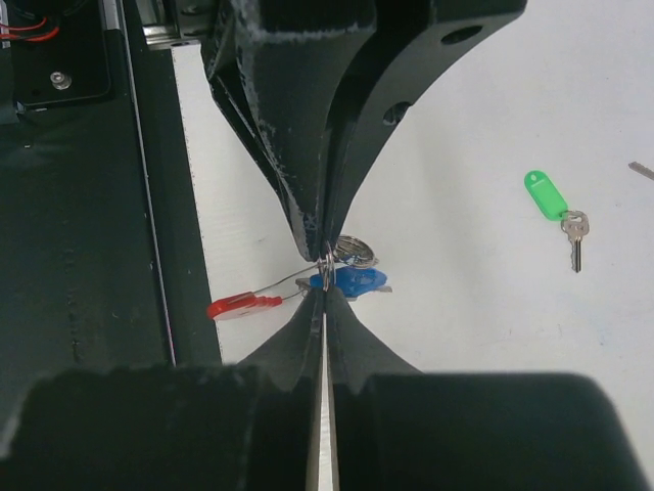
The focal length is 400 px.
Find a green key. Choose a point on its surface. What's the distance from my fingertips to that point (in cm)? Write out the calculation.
Where the fingertips would meet: pixel (324, 298), depth ≈ 14.9 cm
Green key: pixel (544, 191), depth ≈ 34.0 cm
Ahead = object depth - fingertip depth = 34.0 - 14.9 = 19.1 cm
Right of the fingertips ≈ 18.7 cm
Down from the fingertips ≈ -6.8 cm
Distance = √(ahead² + right² + down²) = √(19.1² + 18.7² + (-6.8)²) = 27.6 cm
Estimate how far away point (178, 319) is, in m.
0.29
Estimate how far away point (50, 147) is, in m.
0.30
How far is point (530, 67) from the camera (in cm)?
36.9
